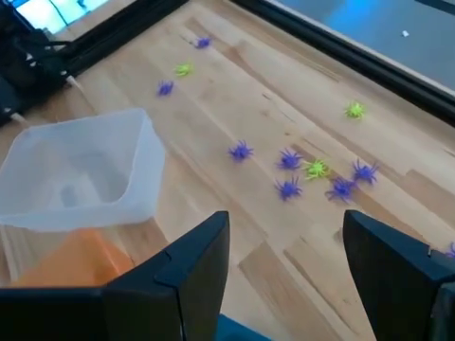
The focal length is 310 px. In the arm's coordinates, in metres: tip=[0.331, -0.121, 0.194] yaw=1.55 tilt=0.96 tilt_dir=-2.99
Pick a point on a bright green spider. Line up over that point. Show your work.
Bright green spider: at (318, 170)
Where the gripper would land: (329, 310)
Error right in the image ≈ 0.005 m (measured in the arm's xy plane; from this camera angle, the point appears left of the landing spot)
Error up in the image ≈ 0.145 m
Image right, in the arm's axes = (cos(yaw), sin(yaw)) = (cos(1.55), sin(1.55)) = (0.021, 1.000)
Image up, in the arm's axes = (-sin(yaw), cos(yaw)) = (-1.000, 0.021)
Move = error right × image right + error up × image up = 0.005 × (0.021, 1.000) + 0.145 × (-1.000, 0.021) = (-0.145, 0.008) m
New position = tip + move = (0.331, -0.121) + (-0.145, 0.008) = (0.186, -0.113) m
Length of the move = √((-0.145)² + 0.008²) = 0.145 m
Lined up to begin with (within 0.02 m)? 0.145 ≥ 0.02, so no
